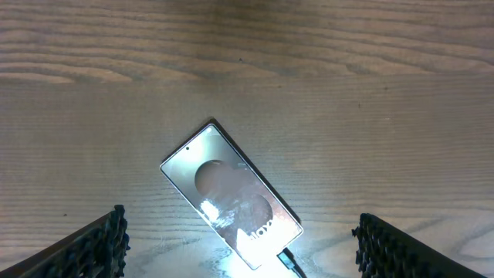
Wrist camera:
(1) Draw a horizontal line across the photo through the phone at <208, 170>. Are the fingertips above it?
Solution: No
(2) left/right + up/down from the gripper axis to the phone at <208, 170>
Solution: 4.4 centimetres left and 7.8 centimetres down
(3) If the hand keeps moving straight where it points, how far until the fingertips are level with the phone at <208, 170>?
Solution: Approx. 15.9 centimetres
